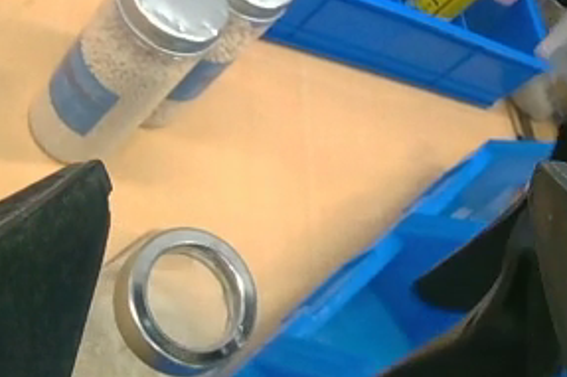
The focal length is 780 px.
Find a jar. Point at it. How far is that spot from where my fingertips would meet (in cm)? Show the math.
Where the fingertips would meet: at (318, 176), depth ≈ 14.9 cm
Jar: at (157, 22), depth ≈ 37.7 cm
Ahead = object depth - fingertip depth = 37.7 - 14.9 = 22.8 cm
Right of the fingertips ≈ -8.8 cm
Down from the fingertips ≈ -5.0 cm
Distance = √(ahead² + right² + down²) = √(22.8² + (-8.8)² + (-5.0)²) = 24.9 cm
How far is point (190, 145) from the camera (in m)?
0.537
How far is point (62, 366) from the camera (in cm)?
12.8
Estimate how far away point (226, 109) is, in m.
0.573
